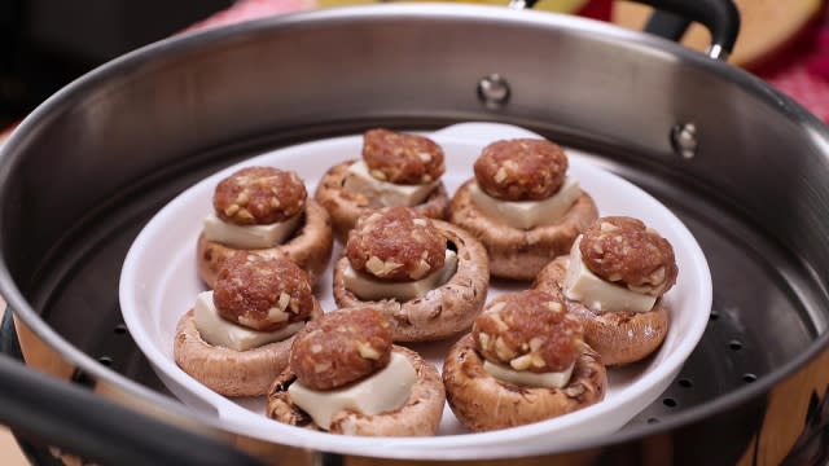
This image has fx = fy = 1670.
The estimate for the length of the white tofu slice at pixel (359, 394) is 4 centimetres.
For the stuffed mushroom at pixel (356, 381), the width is 5 centimetres.
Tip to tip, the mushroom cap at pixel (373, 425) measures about 5 centimetres.
